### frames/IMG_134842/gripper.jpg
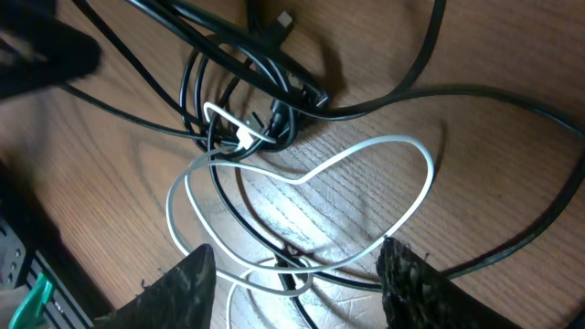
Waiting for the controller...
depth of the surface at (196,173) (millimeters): 237
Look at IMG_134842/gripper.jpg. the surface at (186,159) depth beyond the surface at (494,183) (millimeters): 84
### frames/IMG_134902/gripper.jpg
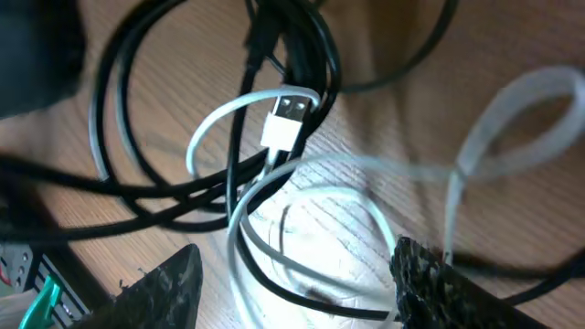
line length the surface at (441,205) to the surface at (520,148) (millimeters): 47
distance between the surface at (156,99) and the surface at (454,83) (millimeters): 219
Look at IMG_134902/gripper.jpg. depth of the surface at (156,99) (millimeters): 247
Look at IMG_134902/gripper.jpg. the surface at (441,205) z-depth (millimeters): 165
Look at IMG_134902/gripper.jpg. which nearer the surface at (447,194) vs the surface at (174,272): surface at (174,272)
